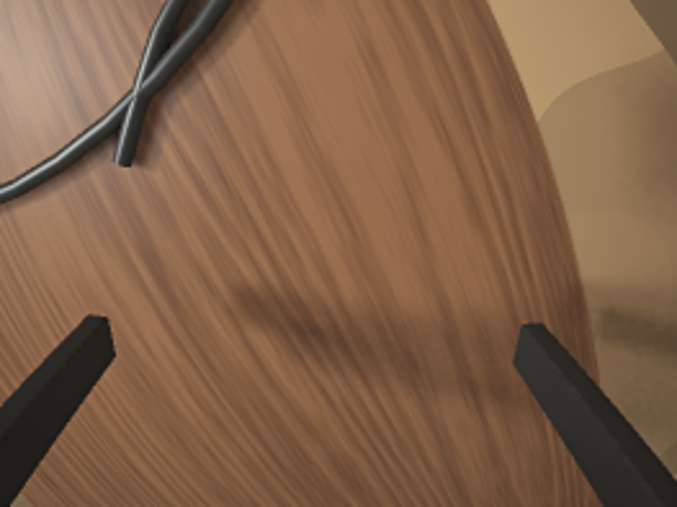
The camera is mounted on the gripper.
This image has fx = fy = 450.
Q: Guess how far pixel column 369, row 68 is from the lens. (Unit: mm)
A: 108
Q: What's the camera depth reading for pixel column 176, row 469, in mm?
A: 156
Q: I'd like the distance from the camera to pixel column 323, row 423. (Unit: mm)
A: 147
